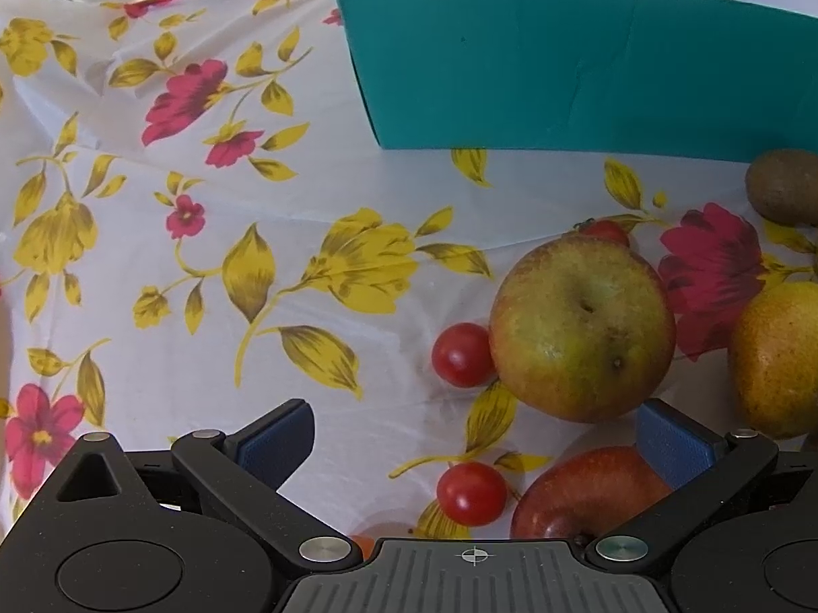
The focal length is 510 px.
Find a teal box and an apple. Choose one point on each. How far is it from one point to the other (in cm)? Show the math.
Teal box: pixel (522, 3), depth ≈ 18.1 cm
Apple: pixel (581, 318), depth ≈ 16.5 cm
Difference in the image plane ≈ 12.6 cm
Depth difference = 18.1 − 16.5 = 1.6 cm
Distance = √(difference in the image plane² + depth difference²) = √(12.6² + 1.6²) = 12.7 cm
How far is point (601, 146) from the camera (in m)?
0.260
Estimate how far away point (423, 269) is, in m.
0.241
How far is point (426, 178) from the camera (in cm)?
26.5
